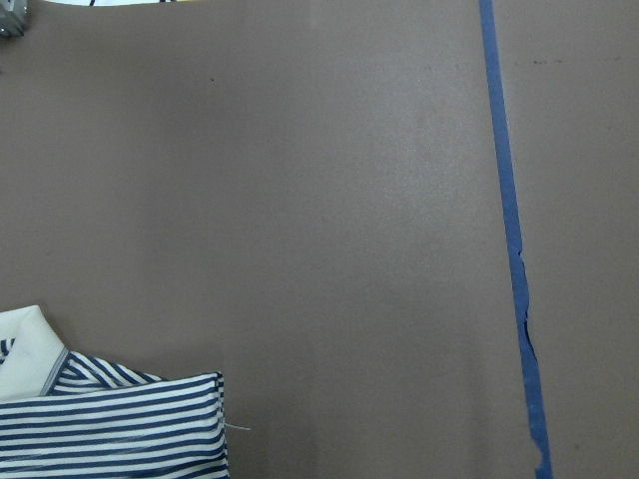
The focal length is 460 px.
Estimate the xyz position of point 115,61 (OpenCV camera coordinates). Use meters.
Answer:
(-0.166, -0.143, 0.373)

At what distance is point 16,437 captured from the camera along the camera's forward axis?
279mm

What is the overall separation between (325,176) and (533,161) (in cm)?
14.8

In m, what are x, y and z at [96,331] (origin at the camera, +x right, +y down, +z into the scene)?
(-0.152, 0.064, 0.313)

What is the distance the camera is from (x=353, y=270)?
31.4 cm

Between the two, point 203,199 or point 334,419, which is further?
point 203,199

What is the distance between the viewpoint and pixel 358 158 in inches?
13.27

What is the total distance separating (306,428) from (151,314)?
0.128m

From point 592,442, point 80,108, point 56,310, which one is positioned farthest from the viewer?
point 80,108

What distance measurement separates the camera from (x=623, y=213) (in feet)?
1.029

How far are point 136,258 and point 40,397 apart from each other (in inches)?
4.06

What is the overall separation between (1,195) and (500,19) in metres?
0.406

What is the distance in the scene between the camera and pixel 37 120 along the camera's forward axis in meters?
0.362

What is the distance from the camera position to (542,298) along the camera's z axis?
0.301 meters

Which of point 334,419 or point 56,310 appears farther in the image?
point 56,310

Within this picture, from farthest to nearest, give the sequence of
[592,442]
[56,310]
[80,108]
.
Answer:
1. [80,108]
2. [56,310]
3. [592,442]

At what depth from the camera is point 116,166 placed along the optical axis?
1.137 feet

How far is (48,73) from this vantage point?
0.373 meters

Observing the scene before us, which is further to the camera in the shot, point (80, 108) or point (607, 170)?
point (80, 108)

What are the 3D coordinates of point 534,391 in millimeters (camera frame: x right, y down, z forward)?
(132, 95, 286)

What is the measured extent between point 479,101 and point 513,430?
228 millimetres

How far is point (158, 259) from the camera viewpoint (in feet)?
1.064
